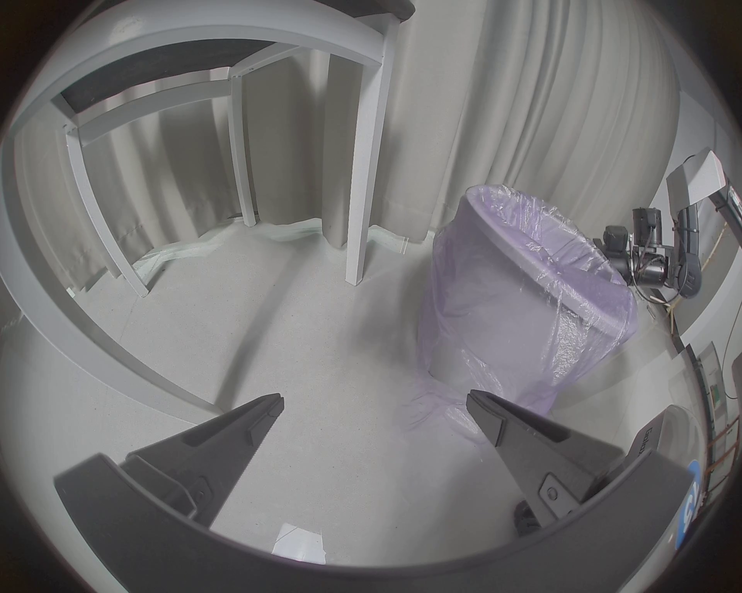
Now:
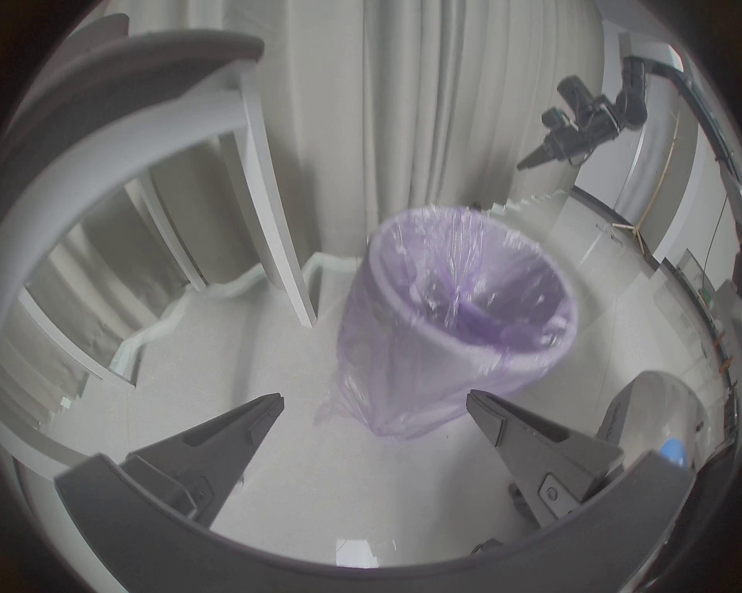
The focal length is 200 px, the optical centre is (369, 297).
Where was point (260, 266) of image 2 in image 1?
[317, 220]
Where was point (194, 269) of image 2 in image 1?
[251, 203]
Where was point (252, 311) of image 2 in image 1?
[296, 255]
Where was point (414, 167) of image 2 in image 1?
[491, 172]
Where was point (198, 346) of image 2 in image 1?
[231, 271]
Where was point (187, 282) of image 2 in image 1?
[238, 214]
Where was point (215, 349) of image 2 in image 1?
[247, 278]
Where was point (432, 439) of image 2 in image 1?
[450, 432]
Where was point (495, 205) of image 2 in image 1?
hidden
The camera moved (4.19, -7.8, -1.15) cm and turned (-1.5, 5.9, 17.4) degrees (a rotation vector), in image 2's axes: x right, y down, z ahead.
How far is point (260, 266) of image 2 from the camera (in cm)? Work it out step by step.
In image 1: (317, 220)
Lens distortion: too large to triangulate
Estimated depth ≈ 50.9 cm
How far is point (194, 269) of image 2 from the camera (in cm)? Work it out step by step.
In image 1: (251, 203)
Lens distortion: too large to triangulate
Estimated depth ≈ 43.2 cm
